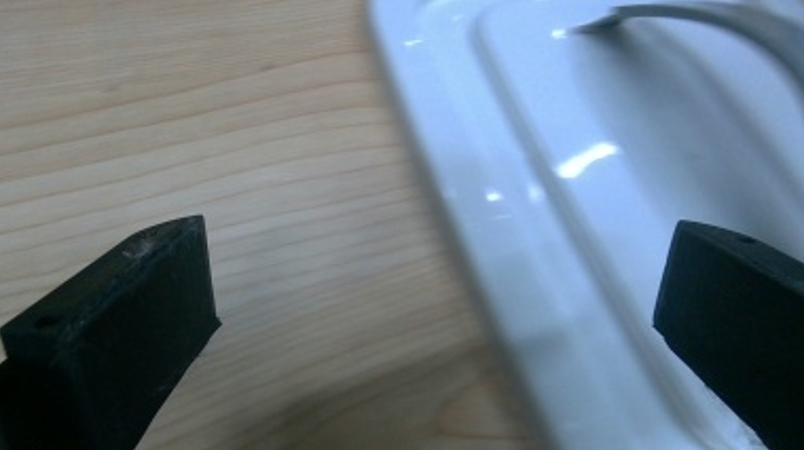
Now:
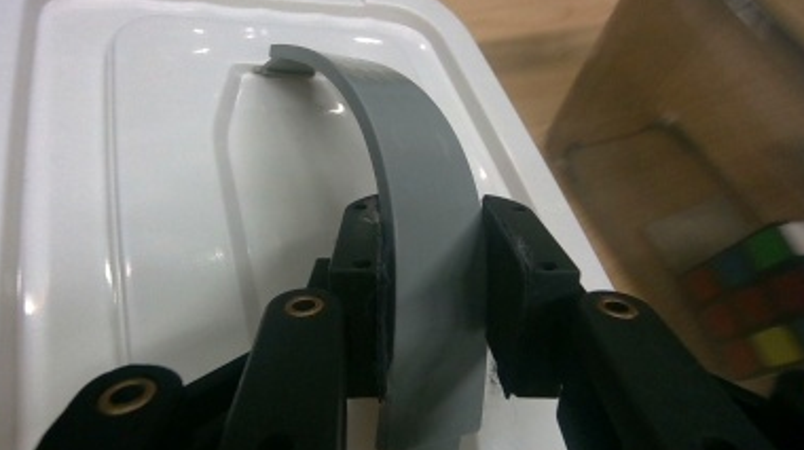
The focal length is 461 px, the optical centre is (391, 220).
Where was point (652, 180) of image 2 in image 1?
out of view
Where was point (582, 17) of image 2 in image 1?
out of view
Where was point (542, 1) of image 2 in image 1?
out of view
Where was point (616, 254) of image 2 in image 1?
out of view
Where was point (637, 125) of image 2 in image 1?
out of view
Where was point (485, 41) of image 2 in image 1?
out of view
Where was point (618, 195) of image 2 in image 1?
out of view
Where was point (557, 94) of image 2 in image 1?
out of view
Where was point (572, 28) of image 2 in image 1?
out of view
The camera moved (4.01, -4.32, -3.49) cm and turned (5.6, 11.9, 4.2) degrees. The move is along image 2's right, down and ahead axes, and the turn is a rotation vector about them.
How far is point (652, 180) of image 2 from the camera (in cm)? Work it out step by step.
In image 1: out of view, so can't triangulate
Depth by eye ≈ 28.0 cm
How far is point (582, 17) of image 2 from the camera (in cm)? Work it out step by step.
In image 1: out of view, so can't triangulate
Depth by eye ≈ 35.8 cm
